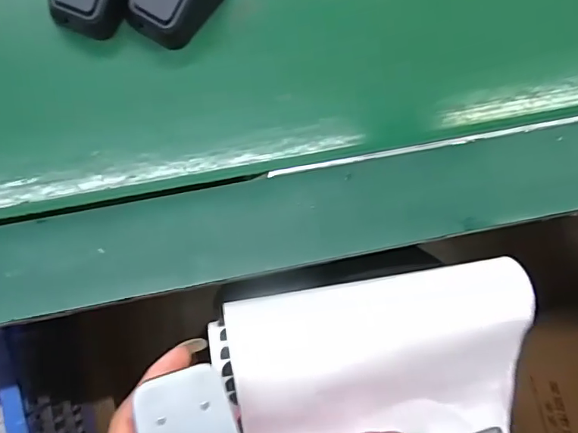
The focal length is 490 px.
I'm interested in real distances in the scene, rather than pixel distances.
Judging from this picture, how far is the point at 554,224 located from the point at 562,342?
9.42 inches

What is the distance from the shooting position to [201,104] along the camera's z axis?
4.410 ft

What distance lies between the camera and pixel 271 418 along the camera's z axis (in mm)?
286

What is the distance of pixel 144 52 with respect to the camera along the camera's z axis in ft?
4.081

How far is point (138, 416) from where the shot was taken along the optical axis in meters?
0.216

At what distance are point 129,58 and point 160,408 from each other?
123.4 cm

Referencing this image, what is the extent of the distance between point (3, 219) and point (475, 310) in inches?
10.70

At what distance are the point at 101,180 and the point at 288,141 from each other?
0.360ft

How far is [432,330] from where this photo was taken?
0.301 meters

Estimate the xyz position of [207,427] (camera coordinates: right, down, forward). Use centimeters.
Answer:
(-4.0, 9.7, 22.6)

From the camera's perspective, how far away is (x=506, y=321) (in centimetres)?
29.3

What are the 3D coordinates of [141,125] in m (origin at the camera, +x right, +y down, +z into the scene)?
(-0.423, -0.258, 1.316)

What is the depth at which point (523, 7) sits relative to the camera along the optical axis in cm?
123.0

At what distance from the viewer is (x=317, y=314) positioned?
0.982ft

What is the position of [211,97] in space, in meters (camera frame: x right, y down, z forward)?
(-0.228, -0.338, 1.343)

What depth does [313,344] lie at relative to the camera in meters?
0.296

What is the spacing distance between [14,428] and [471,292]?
1.279 feet

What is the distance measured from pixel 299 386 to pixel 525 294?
135 mm
